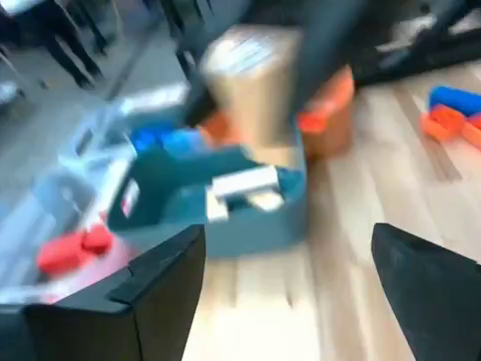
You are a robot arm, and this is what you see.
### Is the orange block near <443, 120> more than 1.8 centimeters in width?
yep

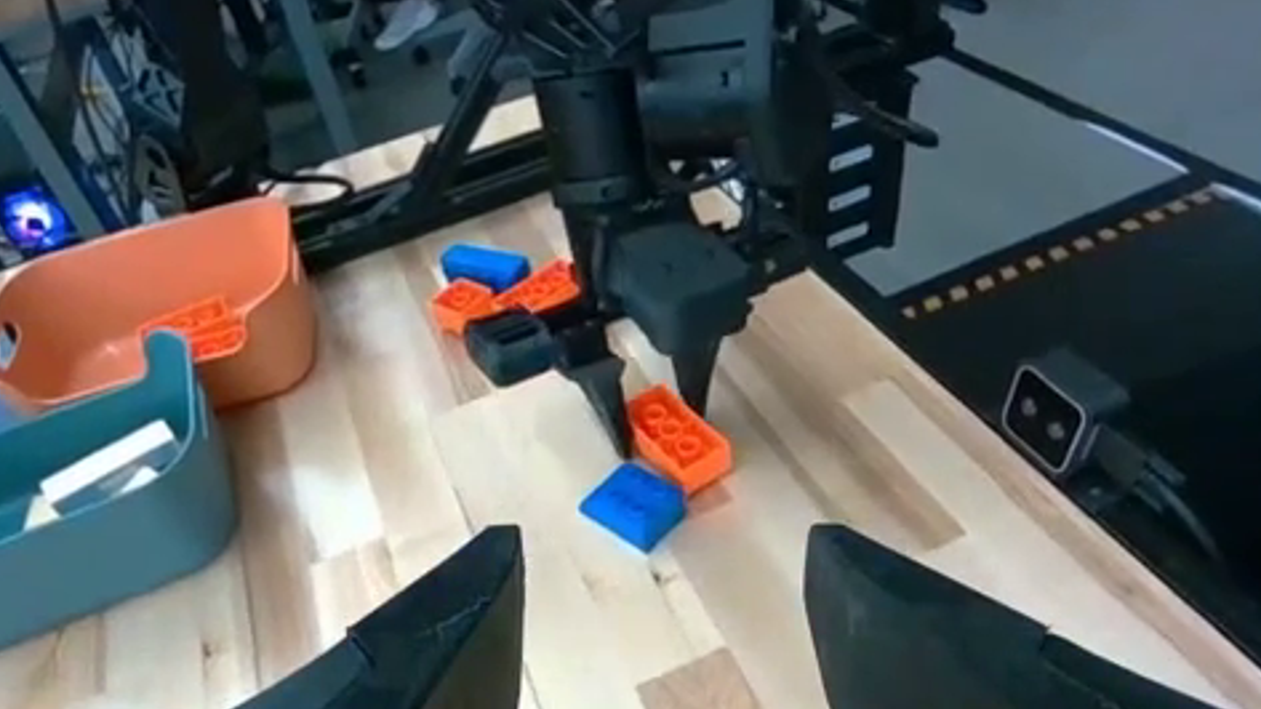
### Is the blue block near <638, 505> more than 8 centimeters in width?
nope

